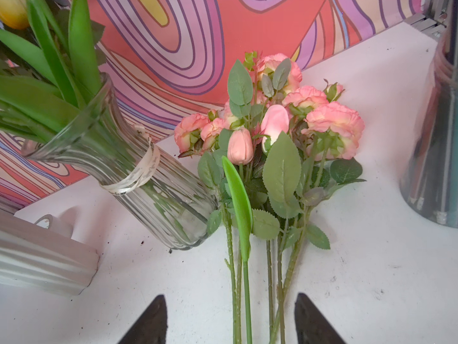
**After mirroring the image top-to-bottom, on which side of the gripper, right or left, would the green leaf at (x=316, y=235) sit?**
right

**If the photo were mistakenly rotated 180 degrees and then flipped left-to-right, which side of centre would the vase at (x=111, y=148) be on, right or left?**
left

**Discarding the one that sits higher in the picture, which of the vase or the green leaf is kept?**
the green leaf

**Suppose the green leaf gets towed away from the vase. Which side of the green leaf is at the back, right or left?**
left

